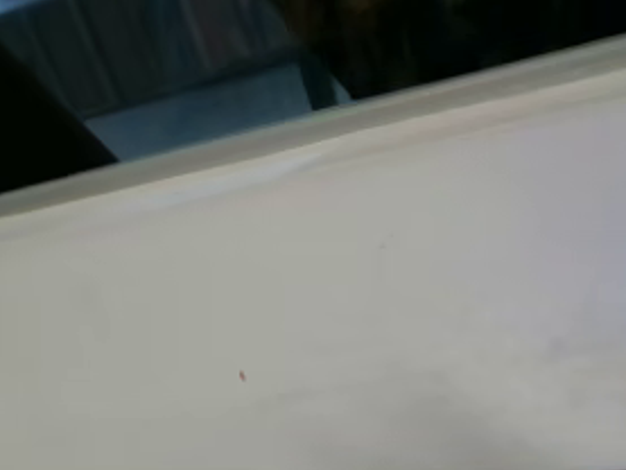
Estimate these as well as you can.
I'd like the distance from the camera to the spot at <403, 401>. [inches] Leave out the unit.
25.9
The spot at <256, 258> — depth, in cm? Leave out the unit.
60.8
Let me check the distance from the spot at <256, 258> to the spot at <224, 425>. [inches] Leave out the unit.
7.6
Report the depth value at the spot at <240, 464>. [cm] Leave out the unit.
72.5
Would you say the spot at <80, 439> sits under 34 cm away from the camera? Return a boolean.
False
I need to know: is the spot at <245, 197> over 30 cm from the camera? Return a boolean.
True
